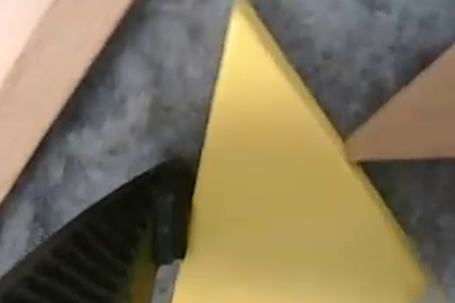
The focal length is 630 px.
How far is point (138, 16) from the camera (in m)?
0.103
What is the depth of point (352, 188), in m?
0.107
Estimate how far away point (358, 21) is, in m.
0.103
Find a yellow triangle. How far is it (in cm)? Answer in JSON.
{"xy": [300, 272], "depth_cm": 11.6}
